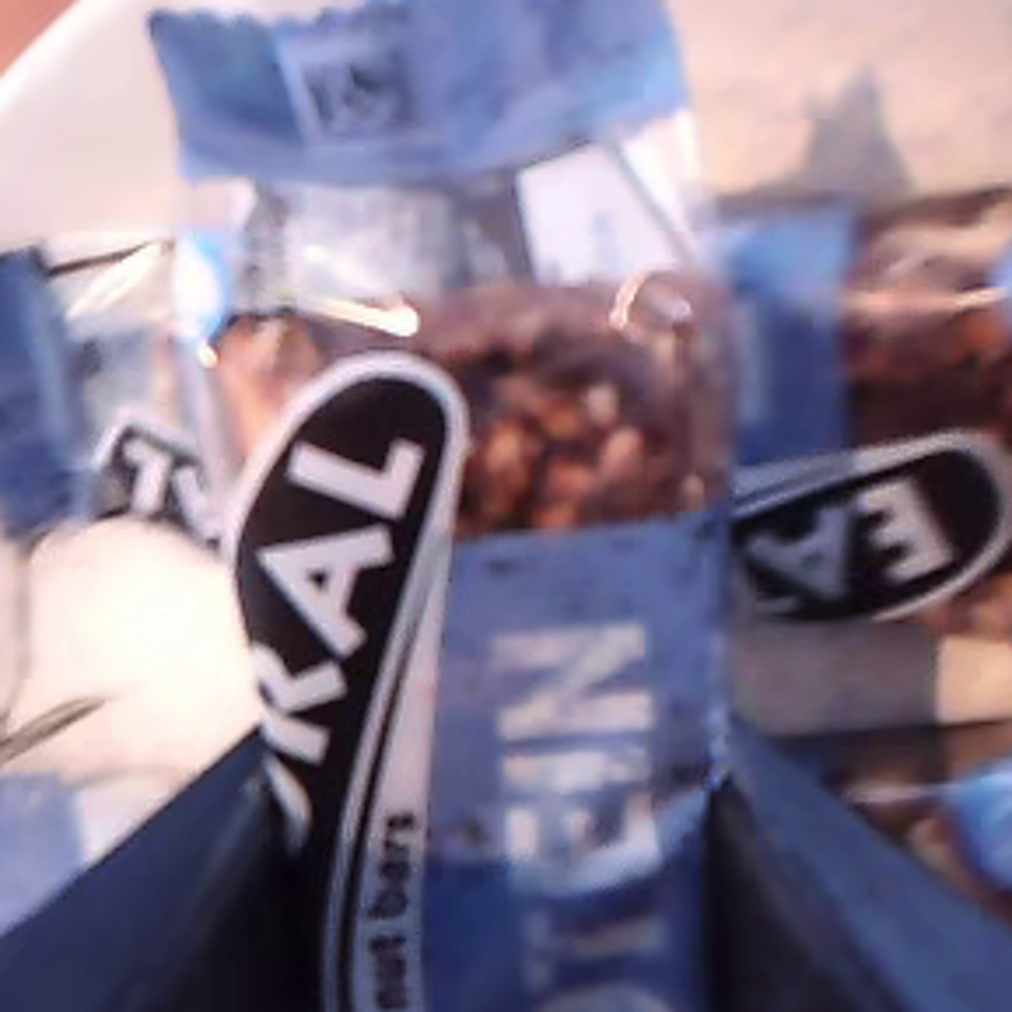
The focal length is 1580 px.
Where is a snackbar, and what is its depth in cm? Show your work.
Position in the image: (513, 719)
Edges: (251, 633), (727, 573)
Span in pixels = √((727 - 251)² + (633 - 573)²) = 480 px
Actual span ≈ 3.3 cm
Depth = focal length · actual span / span in pixels = 1580 · 3.3 / 480 = 10.9 cm
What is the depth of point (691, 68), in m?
0.158
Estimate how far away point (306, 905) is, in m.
0.110
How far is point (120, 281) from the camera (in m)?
0.179
